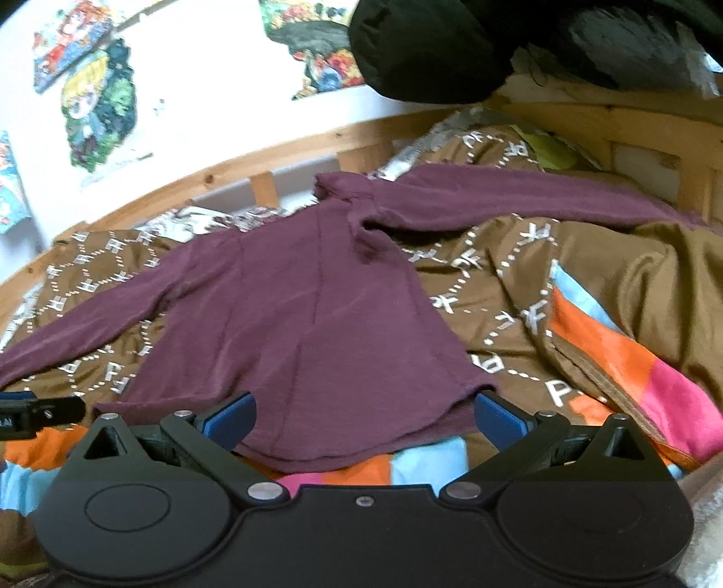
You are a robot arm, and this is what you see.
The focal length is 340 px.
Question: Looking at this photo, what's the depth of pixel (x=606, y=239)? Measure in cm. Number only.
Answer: 25.0

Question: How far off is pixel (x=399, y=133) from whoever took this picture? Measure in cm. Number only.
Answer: 63.2

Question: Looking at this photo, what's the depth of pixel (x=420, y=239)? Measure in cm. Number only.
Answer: 40.6

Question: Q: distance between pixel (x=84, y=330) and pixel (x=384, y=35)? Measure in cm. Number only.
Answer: 61.6

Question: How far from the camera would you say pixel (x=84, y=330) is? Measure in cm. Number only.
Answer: 39.3

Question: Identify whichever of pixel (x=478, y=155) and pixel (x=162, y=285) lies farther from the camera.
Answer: pixel (x=162, y=285)

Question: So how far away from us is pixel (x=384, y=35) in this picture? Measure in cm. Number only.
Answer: 33.6

